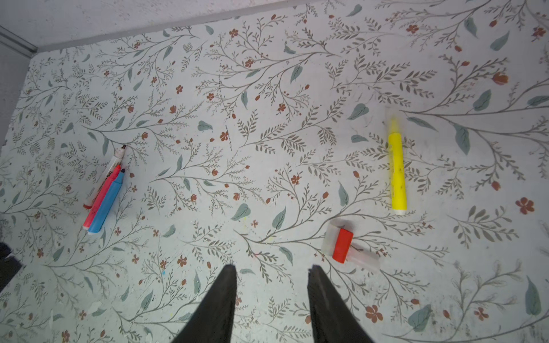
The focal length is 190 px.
**If a pointer moved straight across the picture from left to right, would it pass the yellow pen at <399, 205> before the blue pen at <115, 187>?**
No.

**In the horizontal range covered by the yellow pen at <399, 205> and the blue pen at <115, 187>, is the yellow pen at <399, 205> at the right or left end?**
Right.

